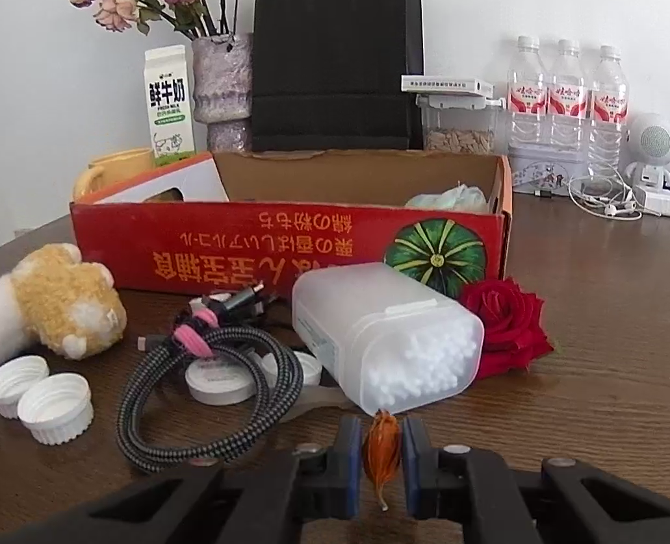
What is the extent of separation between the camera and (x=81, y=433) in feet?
0.674

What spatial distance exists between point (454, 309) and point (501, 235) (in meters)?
0.068

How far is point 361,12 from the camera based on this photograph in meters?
0.628

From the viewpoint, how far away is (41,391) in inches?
8.27

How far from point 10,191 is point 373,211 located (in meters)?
1.413

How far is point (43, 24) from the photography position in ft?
3.163

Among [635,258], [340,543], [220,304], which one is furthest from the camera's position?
[635,258]

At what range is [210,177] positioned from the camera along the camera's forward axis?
53.4 centimetres

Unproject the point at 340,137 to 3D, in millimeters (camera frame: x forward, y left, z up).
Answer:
(704, -6, 200)

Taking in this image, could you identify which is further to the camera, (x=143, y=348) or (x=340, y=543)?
(x=143, y=348)

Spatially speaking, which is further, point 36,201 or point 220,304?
point 36,201

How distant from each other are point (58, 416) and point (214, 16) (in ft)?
2.515

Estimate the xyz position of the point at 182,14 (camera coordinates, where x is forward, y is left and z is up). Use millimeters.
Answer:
(704, 263, 435)

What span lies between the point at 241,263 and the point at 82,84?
3.197ft

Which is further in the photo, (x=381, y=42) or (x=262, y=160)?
(x=381, y=42)

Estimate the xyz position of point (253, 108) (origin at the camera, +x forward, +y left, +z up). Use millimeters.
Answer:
(746, 135, 265)

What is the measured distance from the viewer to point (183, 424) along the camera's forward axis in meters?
0.213

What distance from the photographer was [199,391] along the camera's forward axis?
0.223 meters

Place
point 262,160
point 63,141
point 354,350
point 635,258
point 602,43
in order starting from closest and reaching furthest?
point 354,350 < point 635,258 < point 262,160 < point 602,43 < point 63,141

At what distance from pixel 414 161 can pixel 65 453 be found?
40.1 cm

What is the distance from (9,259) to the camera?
0.480 meters

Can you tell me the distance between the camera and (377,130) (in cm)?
67.9

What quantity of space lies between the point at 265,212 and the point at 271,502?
9.21 inches
